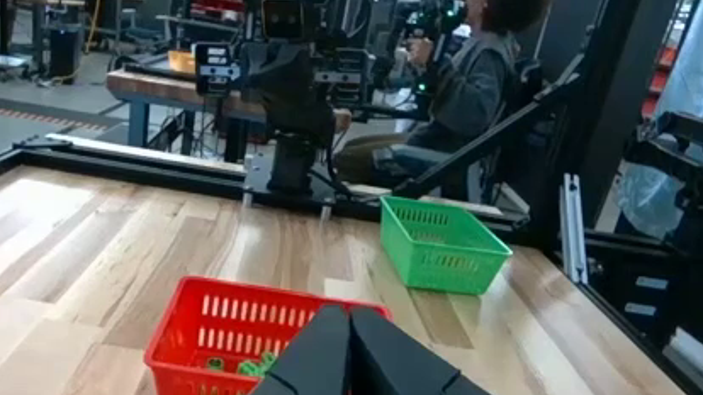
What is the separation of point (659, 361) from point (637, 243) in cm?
33.5

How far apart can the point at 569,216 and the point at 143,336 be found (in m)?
0.571

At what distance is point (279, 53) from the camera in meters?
0.579

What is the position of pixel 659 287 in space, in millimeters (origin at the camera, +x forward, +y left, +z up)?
(818, -440, -131)

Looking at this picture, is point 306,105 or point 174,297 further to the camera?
point 306,105

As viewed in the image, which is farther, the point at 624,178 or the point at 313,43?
the point at 624,178

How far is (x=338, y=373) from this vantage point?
74 mm

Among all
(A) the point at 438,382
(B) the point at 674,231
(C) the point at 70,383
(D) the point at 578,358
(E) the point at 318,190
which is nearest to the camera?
(A) the point at 438,382

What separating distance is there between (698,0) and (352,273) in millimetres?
2798

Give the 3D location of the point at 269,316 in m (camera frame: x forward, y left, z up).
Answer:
(0.394, 0.061, -0.087)

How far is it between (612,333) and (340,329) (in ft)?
1.892

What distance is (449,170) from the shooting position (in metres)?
0.759

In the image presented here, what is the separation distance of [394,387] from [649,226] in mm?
2968

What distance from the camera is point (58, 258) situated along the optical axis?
48.8cm

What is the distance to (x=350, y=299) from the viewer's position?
535 millimetres

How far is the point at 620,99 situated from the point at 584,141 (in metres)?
2.925

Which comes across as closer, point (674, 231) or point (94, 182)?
point (94, 182)

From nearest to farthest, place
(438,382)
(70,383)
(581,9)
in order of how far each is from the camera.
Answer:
(438,382) < (70,383) < (581,9)

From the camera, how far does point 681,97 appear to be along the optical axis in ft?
8.801

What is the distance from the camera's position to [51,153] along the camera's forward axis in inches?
28.55

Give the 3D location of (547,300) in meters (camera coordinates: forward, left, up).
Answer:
(0.633, -0.219, -0.118)

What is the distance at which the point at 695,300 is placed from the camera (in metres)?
0.836

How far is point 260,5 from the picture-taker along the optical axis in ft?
2.066
